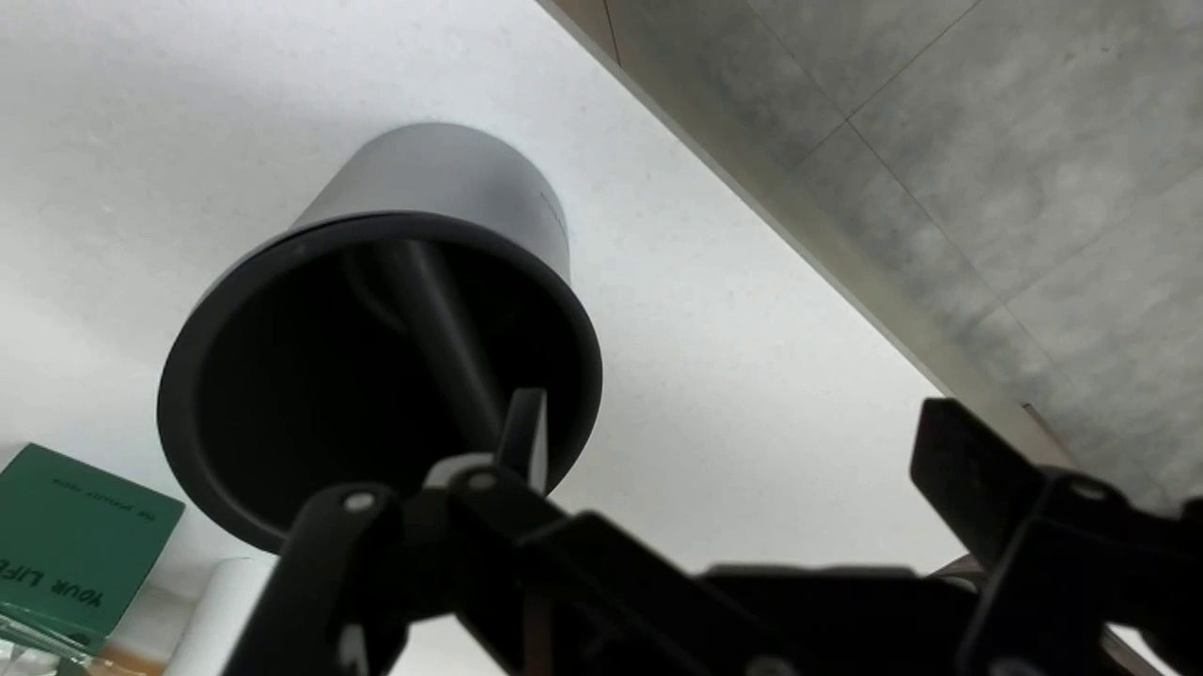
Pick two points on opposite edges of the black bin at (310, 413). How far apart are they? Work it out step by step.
Actual span ≈ 15.9 cm
Edge pixels: (161, 377), (570, 287)
Span in the image = √((570 - 161)² + (377 - 287)²) = 419 px
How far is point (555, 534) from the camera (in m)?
0.09
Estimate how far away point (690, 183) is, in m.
0.42
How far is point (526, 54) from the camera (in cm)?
36.9
